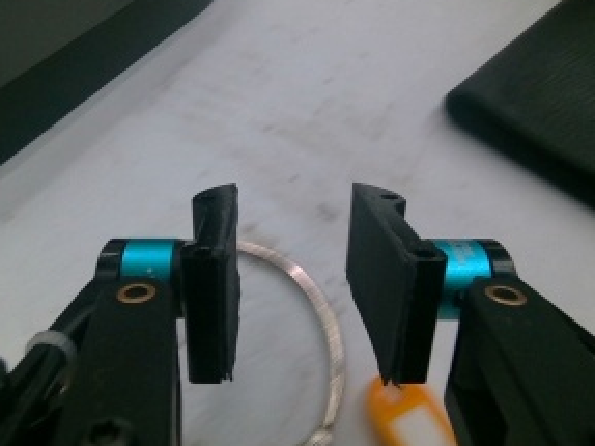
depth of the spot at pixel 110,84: 0.205 metres
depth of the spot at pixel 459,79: 0.239 metres
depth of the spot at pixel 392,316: 0.085 metres
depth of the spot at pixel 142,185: 0.171 metres
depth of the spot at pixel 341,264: 0.162 metres
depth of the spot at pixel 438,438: 0.131 metres
